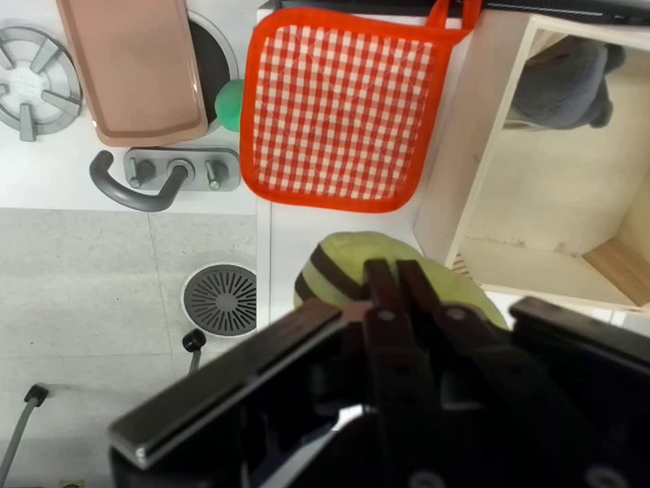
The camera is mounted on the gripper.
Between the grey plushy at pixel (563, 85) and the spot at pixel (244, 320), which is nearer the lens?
grey plushy at pixel (563, 85)
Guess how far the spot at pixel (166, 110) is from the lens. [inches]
25.1
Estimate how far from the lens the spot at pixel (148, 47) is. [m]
0.603
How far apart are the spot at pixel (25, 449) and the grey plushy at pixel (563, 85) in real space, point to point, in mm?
1858
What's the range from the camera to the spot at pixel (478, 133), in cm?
24.0
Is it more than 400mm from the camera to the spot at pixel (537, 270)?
no
